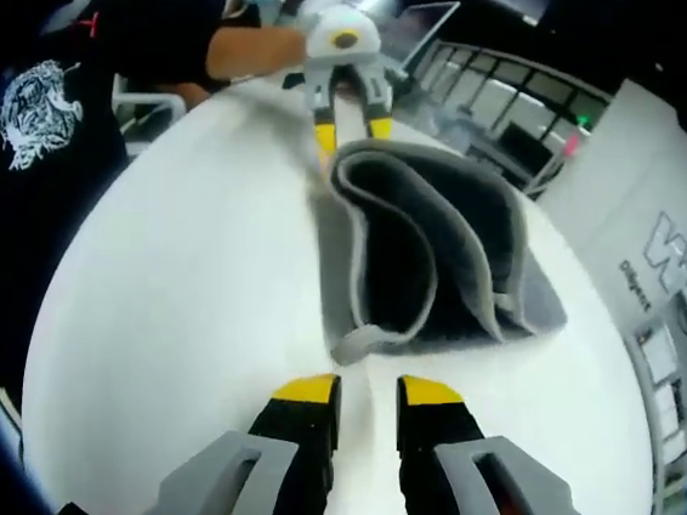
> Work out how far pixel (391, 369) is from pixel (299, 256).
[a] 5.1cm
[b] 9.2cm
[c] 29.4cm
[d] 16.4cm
b
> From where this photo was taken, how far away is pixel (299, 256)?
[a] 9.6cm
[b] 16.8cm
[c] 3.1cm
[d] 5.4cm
b
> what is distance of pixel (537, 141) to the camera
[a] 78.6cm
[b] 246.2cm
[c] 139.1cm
b
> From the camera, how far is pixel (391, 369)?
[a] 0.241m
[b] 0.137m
b
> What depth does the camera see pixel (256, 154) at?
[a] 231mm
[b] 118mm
a
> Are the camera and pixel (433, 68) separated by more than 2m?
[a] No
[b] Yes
b
